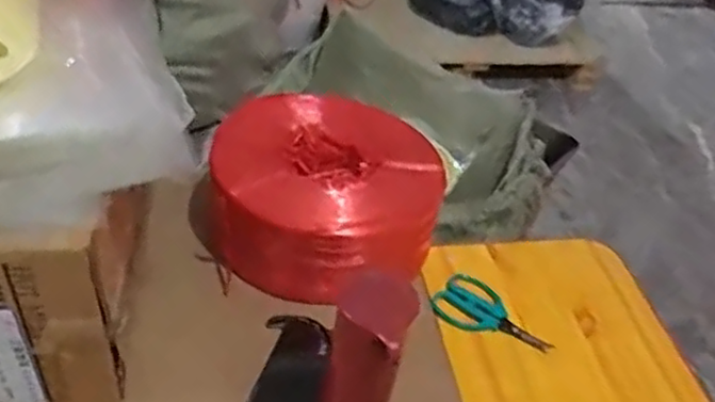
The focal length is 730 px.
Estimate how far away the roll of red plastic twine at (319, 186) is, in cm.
91.9
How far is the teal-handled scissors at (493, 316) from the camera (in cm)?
90.7
